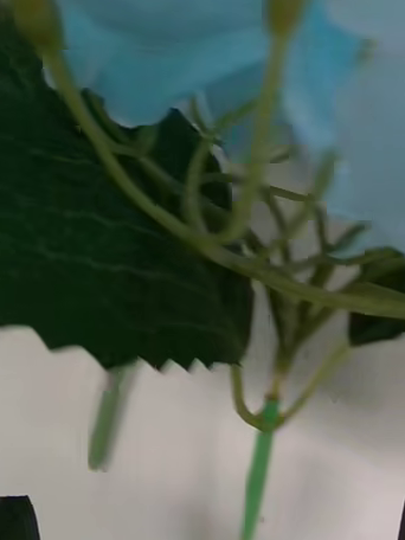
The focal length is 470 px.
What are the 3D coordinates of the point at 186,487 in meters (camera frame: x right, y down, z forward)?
(-0.005, 0.072, 0.153)

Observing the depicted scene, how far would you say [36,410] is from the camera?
0.557ft

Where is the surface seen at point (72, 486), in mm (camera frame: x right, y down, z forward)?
(-47, 79, 168)

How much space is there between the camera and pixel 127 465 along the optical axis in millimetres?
159

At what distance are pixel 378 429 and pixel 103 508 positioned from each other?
0.100m

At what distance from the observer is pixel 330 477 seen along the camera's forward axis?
137 mm

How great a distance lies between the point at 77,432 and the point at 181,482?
0.136 ft

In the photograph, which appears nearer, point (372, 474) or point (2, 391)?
point (372, 474)

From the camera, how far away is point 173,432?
152 millimetres

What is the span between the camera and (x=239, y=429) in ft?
0.475

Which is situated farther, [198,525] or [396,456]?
[198,525]

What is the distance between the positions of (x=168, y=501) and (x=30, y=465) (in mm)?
56

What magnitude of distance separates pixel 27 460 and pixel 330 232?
0.137 meters

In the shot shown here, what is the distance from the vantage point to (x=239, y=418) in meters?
0.144

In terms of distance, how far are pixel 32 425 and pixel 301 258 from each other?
116 millimetres

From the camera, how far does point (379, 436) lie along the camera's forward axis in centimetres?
13.1

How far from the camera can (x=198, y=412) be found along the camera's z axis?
0.488ft

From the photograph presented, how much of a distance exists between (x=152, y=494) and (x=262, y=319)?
2.90 inches

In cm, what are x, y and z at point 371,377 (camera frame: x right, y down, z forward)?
(4.8, 3.0, 13.0)

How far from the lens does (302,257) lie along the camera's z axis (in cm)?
13.3

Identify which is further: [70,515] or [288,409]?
[70,515]
